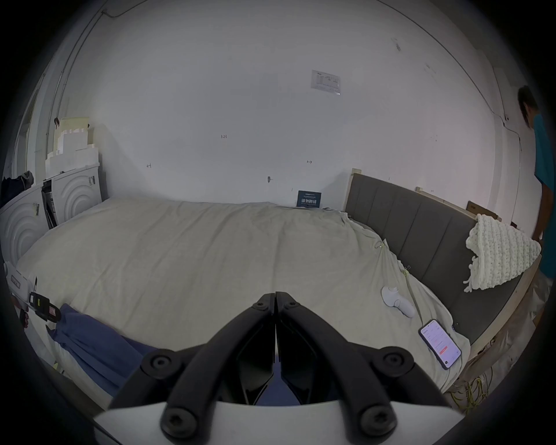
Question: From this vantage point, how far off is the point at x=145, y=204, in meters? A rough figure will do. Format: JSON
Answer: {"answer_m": 0.87}

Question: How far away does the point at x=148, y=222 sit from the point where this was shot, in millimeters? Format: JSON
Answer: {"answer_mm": 666}

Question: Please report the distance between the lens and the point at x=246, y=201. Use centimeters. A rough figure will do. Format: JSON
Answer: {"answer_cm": 118}

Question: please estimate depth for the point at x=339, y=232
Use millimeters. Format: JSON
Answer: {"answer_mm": 777}

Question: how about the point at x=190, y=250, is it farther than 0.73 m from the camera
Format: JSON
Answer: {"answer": false}

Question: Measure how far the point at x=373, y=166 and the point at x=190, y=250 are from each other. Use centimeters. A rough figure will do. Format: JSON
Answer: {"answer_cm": 135}

